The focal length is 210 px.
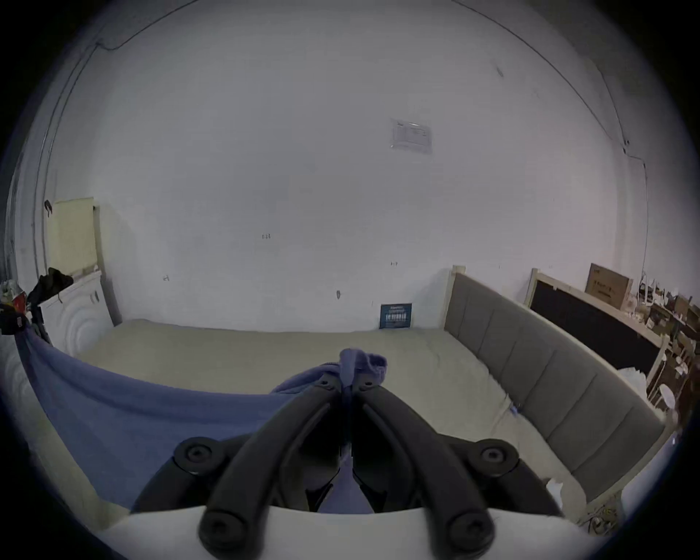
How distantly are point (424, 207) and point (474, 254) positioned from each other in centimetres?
42.0

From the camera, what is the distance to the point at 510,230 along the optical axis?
3.404 feet

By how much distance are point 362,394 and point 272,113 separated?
1.102 m

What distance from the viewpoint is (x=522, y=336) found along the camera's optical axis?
0.521 metres

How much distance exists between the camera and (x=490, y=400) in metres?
0.513

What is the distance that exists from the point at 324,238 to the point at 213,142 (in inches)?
29.48

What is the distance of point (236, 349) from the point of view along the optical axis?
2.656 feet

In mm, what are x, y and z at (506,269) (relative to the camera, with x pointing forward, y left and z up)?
(1114, -1024, 69)

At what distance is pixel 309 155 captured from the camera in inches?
31.74

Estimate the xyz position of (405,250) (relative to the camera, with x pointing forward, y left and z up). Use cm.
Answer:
(99.3, -27.1, 14.7)

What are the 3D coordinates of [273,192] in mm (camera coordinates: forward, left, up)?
(835, 345, 393)

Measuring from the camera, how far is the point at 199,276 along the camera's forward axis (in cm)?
89.1

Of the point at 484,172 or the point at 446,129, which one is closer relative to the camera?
the point at 446,129

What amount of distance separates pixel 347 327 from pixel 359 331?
6.9 cm

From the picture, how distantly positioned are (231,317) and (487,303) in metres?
1.221

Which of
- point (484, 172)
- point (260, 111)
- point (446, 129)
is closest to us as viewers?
point (260, 111)

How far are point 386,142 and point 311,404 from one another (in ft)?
3.422

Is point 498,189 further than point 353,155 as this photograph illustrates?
Yes

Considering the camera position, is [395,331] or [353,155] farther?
[395,331]

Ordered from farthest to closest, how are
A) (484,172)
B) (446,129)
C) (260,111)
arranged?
(484,172) → (446,129) → (260,111)

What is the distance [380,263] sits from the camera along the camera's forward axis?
99.6 cm

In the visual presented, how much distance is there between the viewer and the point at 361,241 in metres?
0.952

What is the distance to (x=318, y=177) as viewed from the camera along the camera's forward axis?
33.20 inches
